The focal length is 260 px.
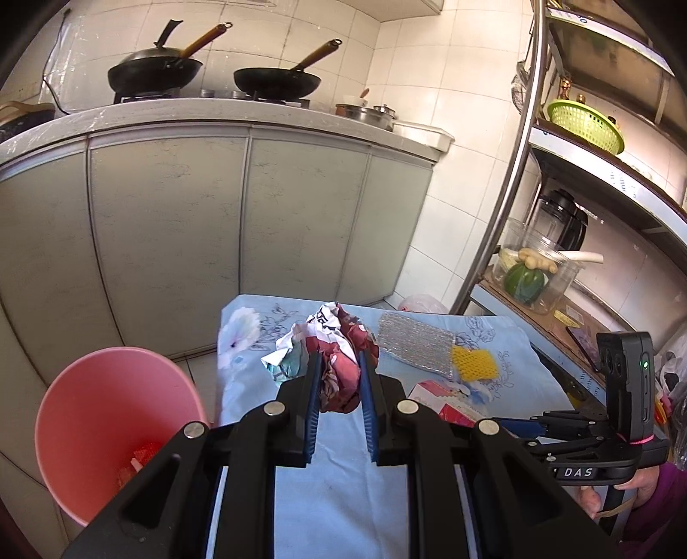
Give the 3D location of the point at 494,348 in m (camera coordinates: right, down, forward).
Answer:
(0.272, 0.100, 0.404)

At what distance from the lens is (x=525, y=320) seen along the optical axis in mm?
469

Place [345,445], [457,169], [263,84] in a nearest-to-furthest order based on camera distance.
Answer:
1. [345,445]
2. [263,84]
3. [457,169]

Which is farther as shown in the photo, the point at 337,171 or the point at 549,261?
the point at 337,171

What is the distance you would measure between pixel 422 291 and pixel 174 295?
1003mm

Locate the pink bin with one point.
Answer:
(112,425)

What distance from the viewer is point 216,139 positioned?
47.7 cm

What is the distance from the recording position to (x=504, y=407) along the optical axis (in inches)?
11.80

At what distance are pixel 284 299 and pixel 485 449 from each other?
34.6cm

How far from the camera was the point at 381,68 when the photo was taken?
3.298ft

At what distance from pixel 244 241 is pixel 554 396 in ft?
2.576

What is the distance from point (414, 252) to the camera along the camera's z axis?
116.5 cm

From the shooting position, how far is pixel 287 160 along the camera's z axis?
61.8cm

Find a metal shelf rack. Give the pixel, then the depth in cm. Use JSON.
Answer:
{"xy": [507, 181], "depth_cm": 44.6}

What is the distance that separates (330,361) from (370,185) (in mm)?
825

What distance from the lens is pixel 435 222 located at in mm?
1046

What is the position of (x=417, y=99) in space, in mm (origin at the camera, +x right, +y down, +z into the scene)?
(343, -864, 922)

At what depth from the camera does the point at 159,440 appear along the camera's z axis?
0.294 metres

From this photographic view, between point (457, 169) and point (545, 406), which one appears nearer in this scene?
point (545, 406)
